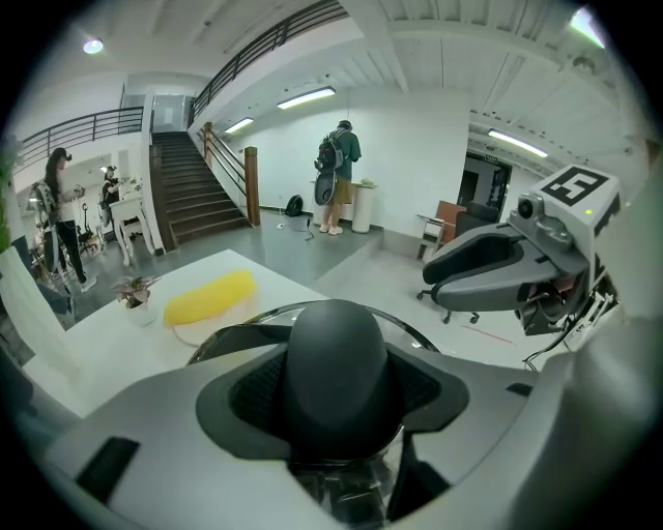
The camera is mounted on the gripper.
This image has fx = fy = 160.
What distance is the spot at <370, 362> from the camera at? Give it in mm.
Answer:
Somewhere near 87 mm.
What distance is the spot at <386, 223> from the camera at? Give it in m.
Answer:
2.59 m or so.
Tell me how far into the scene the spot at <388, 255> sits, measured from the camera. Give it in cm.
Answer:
240 cm or so.
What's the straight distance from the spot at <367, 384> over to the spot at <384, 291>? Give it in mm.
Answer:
roughly 1624 mm
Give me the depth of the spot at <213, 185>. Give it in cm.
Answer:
Somewhere near 239 cm.
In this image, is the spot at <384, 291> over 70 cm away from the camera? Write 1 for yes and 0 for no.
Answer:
1
